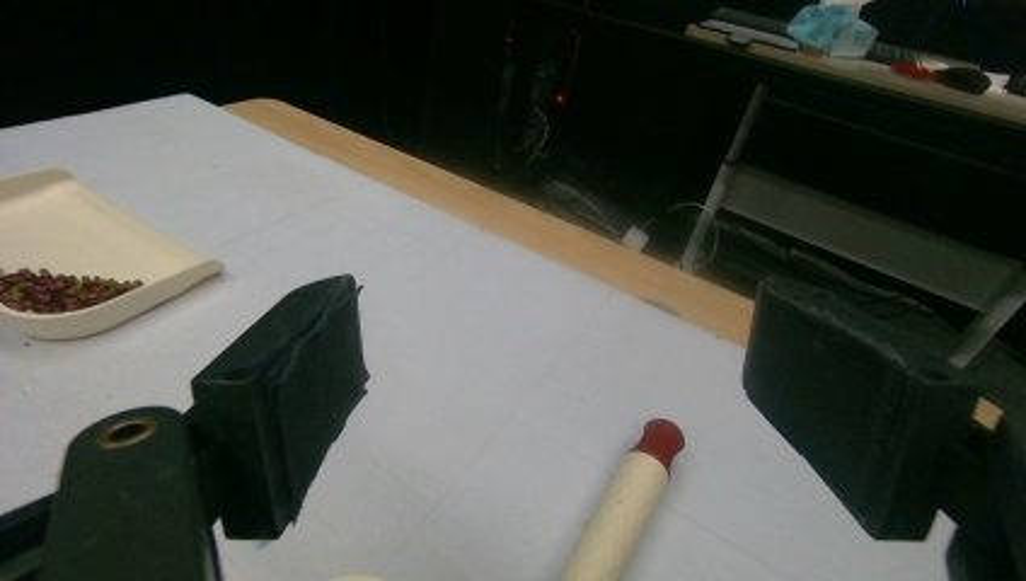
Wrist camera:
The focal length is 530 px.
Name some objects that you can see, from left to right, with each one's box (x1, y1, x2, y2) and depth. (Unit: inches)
white plastic scoop tray: [0, 169, 223, 339]; 14.2 in
wooden stick with red tip: [561, 419, 685, 581]; 8.5 in
white power adapter: [622, 225, 649, 252]; 69.3 in
gray keyboard: [709, 7, 920, 65]; 43.0 in
light blue plastic bag: [789, 5, 878, 58]; 40.5 in

